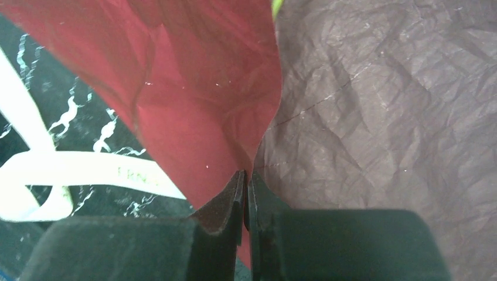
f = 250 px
[request] Estimate how much forward motion is left before the fingertips draw level with the red paper located at (176, 60). I need it in mm. Just the number.
[reply] 73
[request] left or right for the red paper located at (176, 60)
[reply] left
